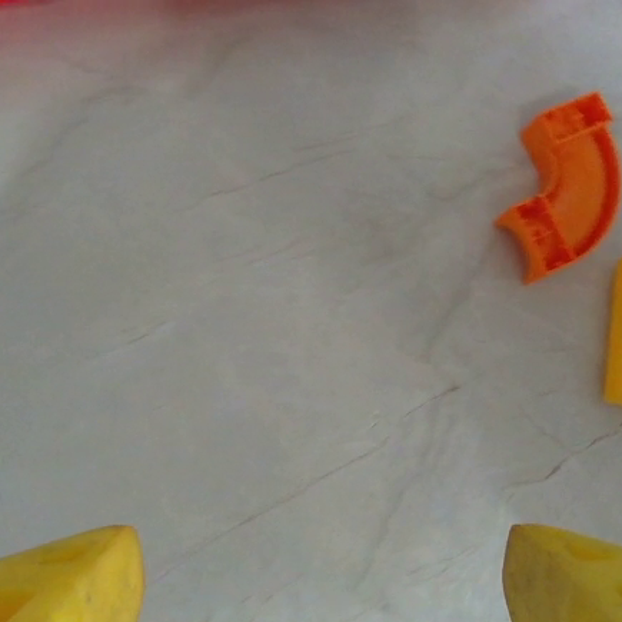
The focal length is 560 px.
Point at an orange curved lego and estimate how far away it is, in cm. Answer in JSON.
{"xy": [559, 225], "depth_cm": 22.8}
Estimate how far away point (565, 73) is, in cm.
26.3
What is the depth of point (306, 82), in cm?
24.2
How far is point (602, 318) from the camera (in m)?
0.24
